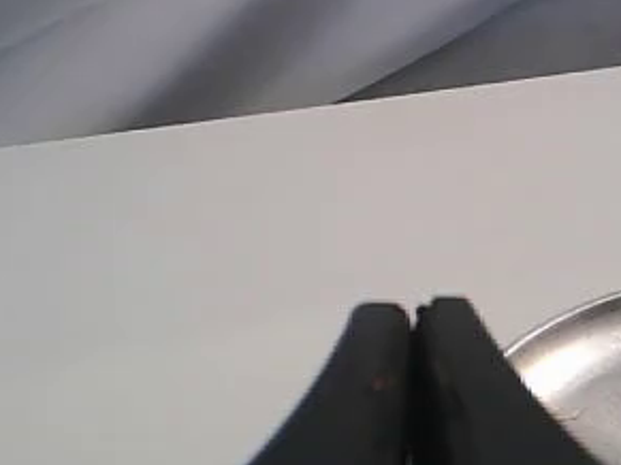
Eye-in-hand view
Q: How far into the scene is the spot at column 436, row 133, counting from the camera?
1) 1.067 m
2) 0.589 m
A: 2
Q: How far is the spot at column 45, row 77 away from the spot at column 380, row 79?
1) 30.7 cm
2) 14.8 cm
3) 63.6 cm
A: 1
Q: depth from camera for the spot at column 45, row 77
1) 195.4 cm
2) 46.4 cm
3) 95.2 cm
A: 3
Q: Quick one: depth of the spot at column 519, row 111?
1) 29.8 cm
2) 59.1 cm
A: 2
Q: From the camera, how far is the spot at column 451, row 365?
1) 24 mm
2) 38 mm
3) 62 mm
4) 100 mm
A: 4
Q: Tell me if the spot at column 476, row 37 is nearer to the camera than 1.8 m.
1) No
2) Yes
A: 2
